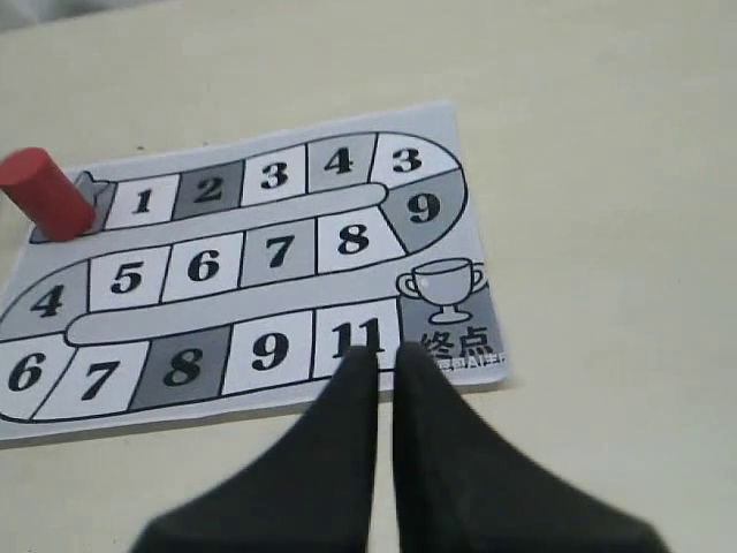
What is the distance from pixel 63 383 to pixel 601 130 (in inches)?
13.58

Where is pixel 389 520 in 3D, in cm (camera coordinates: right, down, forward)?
(0.9, 11.1, 23.8)

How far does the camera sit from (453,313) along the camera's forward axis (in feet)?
0.952

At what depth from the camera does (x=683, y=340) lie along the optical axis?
10.27 inches

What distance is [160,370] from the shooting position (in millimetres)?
301

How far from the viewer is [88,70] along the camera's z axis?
51.8 centimetres

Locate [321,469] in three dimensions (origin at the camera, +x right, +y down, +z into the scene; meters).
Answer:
(-0.006, 0.026, 0.070)

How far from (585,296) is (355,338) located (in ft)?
0.384

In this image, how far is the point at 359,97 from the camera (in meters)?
0.423

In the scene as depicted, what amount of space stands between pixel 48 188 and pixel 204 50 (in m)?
0.216

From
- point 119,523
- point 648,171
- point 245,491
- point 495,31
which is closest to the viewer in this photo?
point 245,491

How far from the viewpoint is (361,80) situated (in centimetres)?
43.7

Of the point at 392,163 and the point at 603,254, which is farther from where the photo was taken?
the point at 392,163

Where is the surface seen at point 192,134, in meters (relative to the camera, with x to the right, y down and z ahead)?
(-0.131, -0.090, 0.429)

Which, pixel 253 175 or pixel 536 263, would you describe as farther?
pixel 253 175

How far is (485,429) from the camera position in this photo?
0.082 m

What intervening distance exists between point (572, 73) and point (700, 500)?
283 millimetres

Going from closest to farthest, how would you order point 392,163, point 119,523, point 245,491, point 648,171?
1. point 245,491
2. point 119,523
3. point 648,171
4. point 392,163

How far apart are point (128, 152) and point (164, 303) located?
15.6cm

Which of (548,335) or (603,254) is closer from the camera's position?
(548,335)

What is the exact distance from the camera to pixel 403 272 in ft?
1.026

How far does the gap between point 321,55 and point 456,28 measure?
0.364ft

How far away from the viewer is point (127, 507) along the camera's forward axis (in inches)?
10.14
